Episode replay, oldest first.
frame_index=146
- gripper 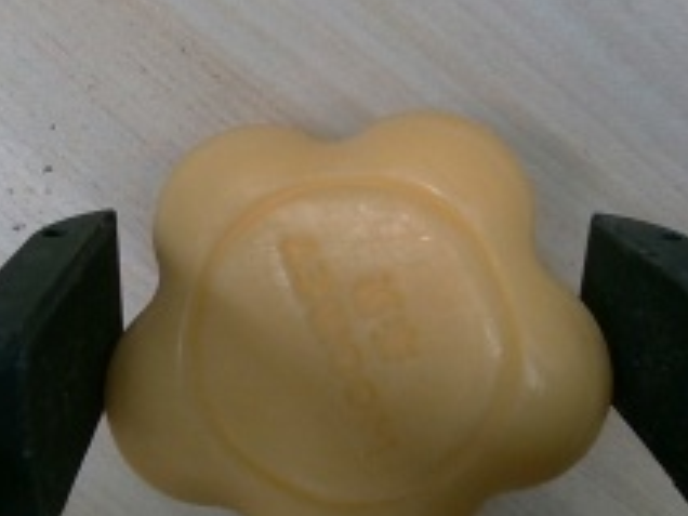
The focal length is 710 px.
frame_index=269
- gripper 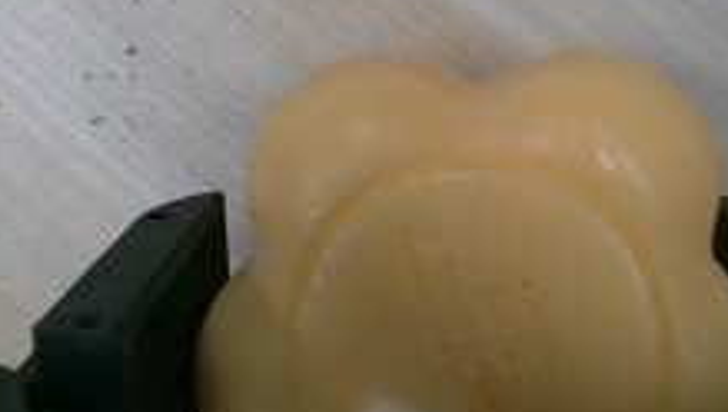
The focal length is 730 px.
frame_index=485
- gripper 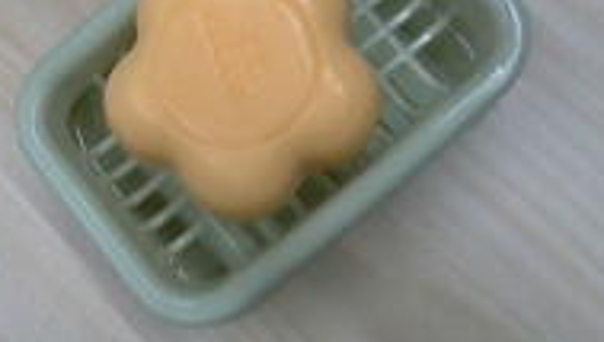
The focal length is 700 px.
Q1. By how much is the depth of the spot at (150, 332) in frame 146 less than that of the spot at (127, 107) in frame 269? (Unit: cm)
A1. 3 cm

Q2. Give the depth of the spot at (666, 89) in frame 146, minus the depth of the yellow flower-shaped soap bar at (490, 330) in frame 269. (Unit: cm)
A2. 5 cm

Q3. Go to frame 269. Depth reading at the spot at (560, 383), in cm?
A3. 7 cm

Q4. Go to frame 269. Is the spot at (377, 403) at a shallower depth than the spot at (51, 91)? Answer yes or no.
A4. Yes

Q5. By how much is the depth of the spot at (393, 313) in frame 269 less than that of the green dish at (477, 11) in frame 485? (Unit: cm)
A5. 12 cm

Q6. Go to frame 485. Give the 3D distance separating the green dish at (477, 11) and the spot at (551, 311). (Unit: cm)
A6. 9 cm

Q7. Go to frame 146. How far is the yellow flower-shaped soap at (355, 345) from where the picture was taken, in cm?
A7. 8 cm

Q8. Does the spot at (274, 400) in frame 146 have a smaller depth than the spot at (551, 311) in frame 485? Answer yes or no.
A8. Yes

